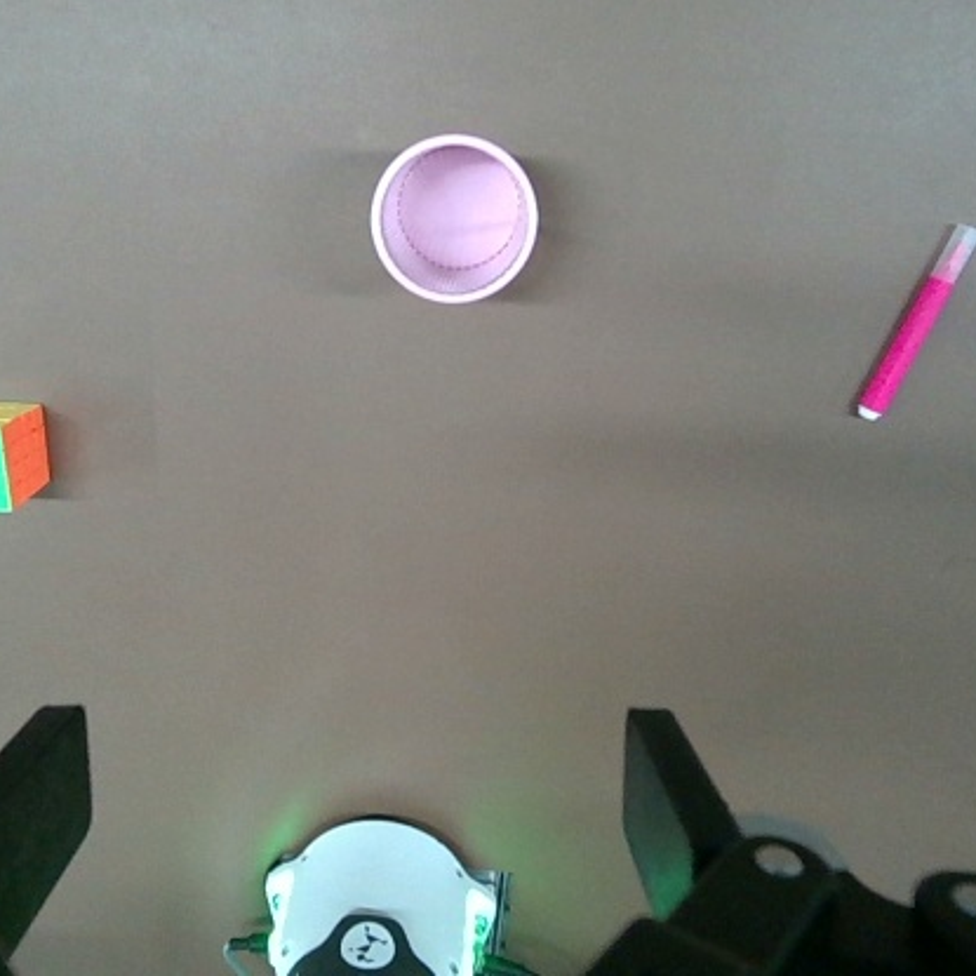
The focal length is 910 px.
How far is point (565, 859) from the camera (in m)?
0.731
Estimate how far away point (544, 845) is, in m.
0.728
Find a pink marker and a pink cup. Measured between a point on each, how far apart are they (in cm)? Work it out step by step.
Pink marker: at (937, 288), depth ≈ 57.2 cm
Pink cup: at (457, 205), depth ≈ 58.2 cm
Difference across the image ≈ 30.8 cm
Depth difference = 58.2 - 57.2 = 1.0 cm
Straight-line distance = sqrt(difference across the image^2 + depth difference^2) = sqrt(30.8^2 + 1.0^2) = 30.8 cm
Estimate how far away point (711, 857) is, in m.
0.114
